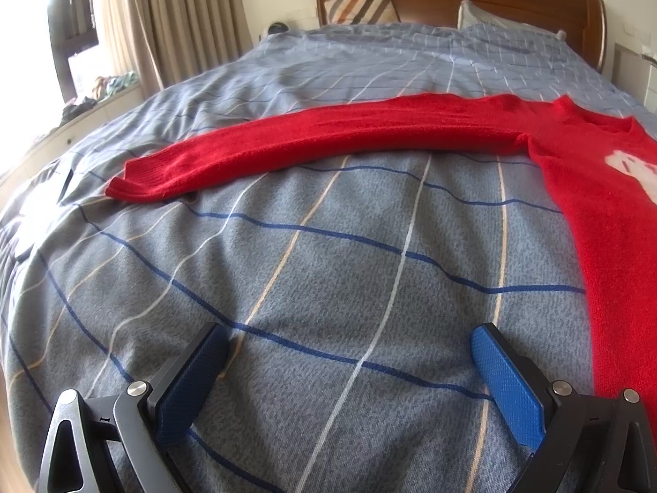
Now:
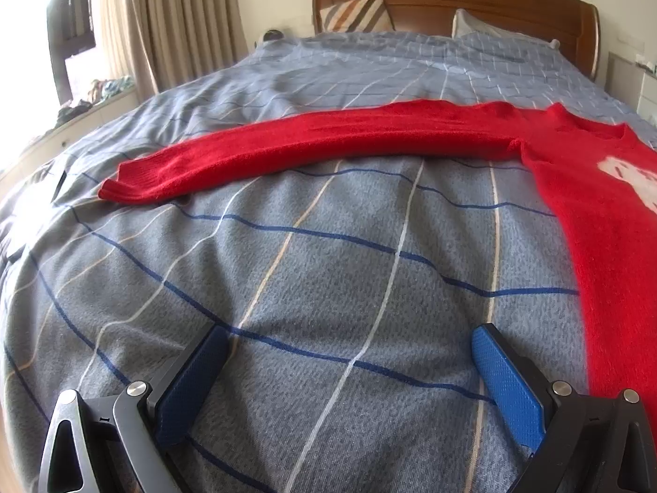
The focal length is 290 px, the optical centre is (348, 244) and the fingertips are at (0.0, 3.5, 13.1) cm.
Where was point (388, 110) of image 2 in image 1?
[394, 104]
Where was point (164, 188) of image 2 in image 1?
[171, 186]
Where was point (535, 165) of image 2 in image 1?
[542, 160]
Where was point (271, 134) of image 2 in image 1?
[277, 129]
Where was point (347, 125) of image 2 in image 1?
[352, 120]
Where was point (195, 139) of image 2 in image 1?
[201, 135]
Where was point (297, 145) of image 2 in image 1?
[303, 141]
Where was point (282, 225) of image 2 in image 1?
[289, 223]
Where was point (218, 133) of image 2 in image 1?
[223, 130]
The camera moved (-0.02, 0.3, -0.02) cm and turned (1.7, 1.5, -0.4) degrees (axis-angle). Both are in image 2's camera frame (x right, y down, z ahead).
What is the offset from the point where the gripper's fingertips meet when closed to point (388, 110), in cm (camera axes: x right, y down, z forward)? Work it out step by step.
In image 1: (394, 104)
Lens distortion: too large to triangulate
Depth ~ 23.8 cm
Right of the camera ~ 3.6 cm
Down from the camera ~ -11.9 cm
Offset = (right, down, depth) - fingertips = (3.6, -11.9, 23.8) - (0.0, 3.5, 13.1) = (3.6, -15.4, 10.7) cm
Between the fingers? no
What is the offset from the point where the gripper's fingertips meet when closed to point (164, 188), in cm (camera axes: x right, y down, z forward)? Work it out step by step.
In image 1: (171, 186)
Lens distortion: too large to triangulate
Depth ~ 17.4 cm
Right of the camera ~ -13.1 cm
Down from the camera ~ -3.9 cm
Offset = (right, down, depth) - fingertips = (-13.1, -3.9, 17.4) - (0.0, 3.5, 13.1) = (-13.1, -7.4, 4.3) cm
Between the fingers? no
